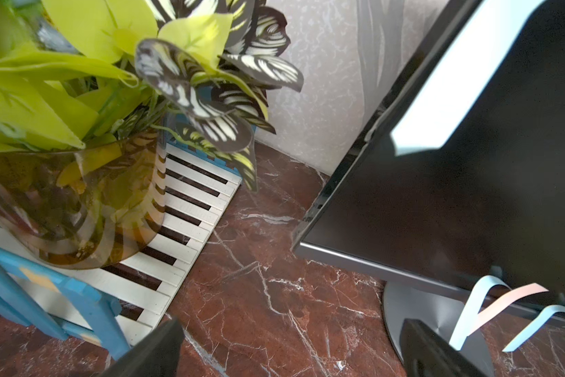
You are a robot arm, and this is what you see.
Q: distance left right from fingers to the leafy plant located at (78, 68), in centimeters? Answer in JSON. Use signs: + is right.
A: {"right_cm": -10.1}
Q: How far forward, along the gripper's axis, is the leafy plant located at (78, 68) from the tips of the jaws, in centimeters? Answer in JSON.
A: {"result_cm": 6.2}
